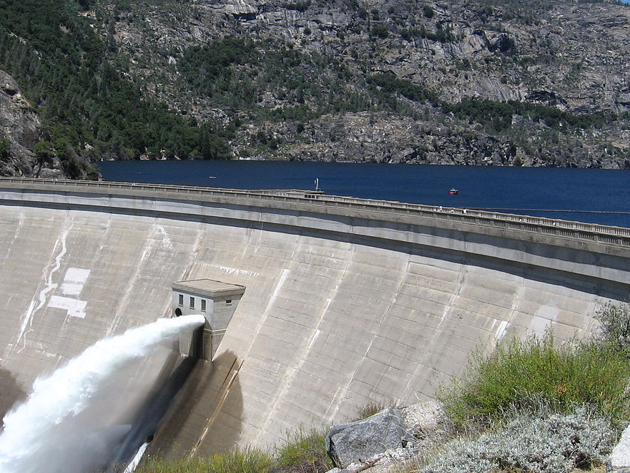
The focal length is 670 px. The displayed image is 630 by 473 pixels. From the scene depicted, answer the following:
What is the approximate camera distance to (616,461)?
9665 mm

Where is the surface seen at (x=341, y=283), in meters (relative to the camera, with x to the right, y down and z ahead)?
(1.14, 2.05, 29.24)

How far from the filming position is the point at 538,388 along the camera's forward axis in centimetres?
1350

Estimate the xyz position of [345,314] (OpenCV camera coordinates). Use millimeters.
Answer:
(1260, 3221, 27881)

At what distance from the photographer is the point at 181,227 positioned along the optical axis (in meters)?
37.6

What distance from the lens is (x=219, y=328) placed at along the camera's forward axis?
1210 inches

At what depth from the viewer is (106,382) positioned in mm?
29302

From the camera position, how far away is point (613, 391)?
12541mm

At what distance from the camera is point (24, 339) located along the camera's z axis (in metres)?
36.4

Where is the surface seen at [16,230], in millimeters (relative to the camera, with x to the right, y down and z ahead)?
(-19530, -411, 42819)

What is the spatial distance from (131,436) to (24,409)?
515 centimetres

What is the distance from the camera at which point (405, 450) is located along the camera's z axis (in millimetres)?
15133

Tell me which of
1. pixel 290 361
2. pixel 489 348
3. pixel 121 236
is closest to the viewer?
pixel 489 348

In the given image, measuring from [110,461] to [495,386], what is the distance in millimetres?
18606

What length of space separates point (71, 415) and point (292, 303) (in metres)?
10.6

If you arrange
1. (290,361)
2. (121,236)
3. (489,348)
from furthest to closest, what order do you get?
(121,236)
(290,361)
(489,348)

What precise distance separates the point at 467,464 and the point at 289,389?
15976 millimetres

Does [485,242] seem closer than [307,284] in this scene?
Yes

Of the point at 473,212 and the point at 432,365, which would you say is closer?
the point at 432,365

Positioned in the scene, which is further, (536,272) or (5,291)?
(5,291)

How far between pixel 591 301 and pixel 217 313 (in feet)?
52.4

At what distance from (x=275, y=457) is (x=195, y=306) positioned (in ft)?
39.9

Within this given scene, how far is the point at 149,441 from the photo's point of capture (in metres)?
27.4
